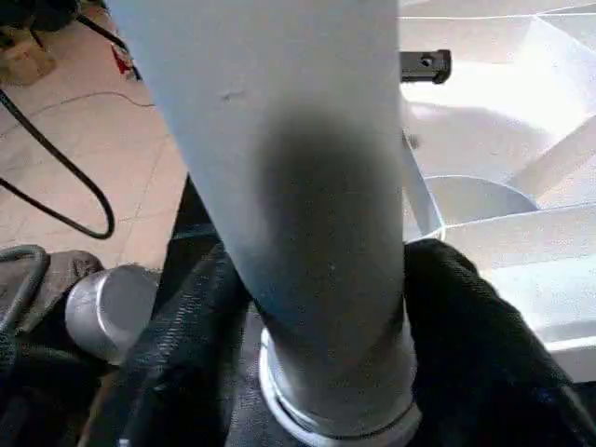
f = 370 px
Check: the spot at pixel column 148, row 401 nearer than 1.1 in to camera?
no
